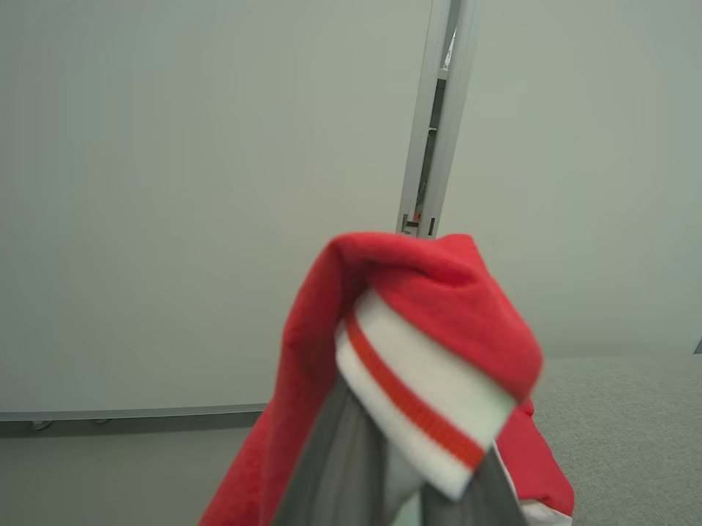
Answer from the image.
(1) What's the camera depth reading for the spot at pixel [76, 135]?
Solution: ~53.8 cm
(2) Compute the depth of the spot at pixel [178, 201] in camera coordinates.
Solution: ~59.4 cm
(3) What depth would a depth sensor at the camera report for the spot at pixel [540, 85]?
Solution: ~61.3 cm
(4) Along the viewing direction, how far away is the spot at pixel [256, 298]?
Solution: ~67.4 cm
(5) what depth is the spot at pixel [207, 201] at
Solution: ~60.2 cm
(6) Find the real distance, not the image one, between the spot at pixel [178, 201] and the spot at pixel [207, 201].
Solution: ~4.2 cm
(7) What's the 3D distance the spot at pixel [256, 298] to the spot at pixel [238, 212]?
Solution: ~16.1 cm
